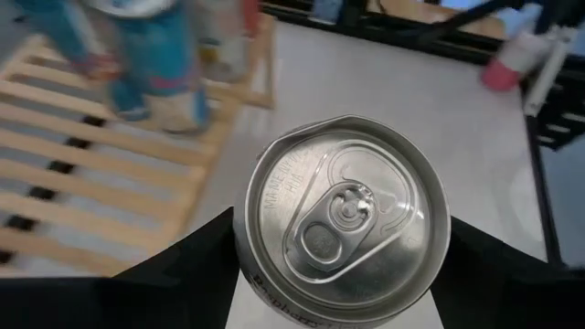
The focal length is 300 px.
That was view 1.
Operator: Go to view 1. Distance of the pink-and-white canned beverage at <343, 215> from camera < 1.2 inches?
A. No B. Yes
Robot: A
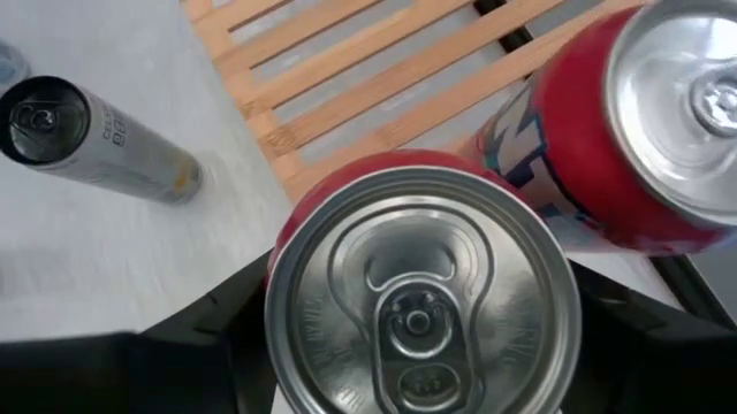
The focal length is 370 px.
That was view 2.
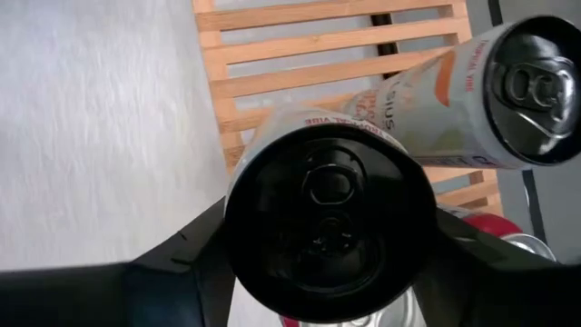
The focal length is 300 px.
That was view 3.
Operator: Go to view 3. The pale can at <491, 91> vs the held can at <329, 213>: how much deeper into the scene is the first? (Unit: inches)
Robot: 0.8 inches
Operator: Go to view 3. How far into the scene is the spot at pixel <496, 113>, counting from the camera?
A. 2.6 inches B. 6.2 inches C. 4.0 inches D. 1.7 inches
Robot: C
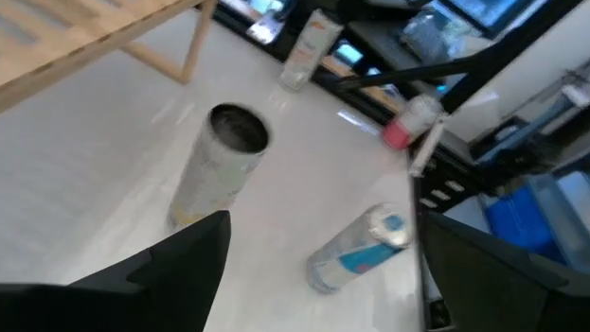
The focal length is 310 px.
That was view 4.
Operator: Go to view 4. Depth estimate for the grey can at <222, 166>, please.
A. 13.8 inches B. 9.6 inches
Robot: B
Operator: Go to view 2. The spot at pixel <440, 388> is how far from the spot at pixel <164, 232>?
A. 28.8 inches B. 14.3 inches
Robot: B
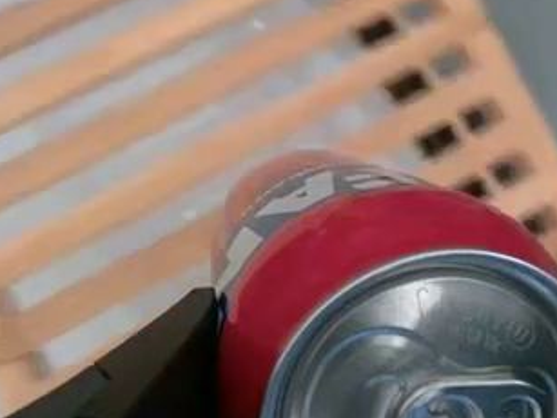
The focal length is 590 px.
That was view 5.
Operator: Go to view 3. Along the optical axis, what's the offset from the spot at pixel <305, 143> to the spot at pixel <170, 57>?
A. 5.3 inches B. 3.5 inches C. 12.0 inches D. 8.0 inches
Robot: C
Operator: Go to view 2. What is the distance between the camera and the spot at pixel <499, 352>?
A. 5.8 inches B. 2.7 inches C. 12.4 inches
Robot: B
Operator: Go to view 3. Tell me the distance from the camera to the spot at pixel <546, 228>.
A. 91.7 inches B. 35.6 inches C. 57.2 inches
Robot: C
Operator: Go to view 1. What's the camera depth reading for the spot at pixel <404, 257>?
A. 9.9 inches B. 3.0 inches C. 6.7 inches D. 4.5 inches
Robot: B
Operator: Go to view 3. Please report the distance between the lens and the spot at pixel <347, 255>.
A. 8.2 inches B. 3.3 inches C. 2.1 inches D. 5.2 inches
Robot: B
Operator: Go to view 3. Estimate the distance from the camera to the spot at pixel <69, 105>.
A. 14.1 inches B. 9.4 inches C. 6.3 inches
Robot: A
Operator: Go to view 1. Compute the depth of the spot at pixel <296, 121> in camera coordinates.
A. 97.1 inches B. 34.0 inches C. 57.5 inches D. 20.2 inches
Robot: D
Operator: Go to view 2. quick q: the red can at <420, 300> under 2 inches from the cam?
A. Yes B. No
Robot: B
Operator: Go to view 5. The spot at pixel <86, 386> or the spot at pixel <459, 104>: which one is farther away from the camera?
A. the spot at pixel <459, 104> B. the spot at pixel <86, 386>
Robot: A
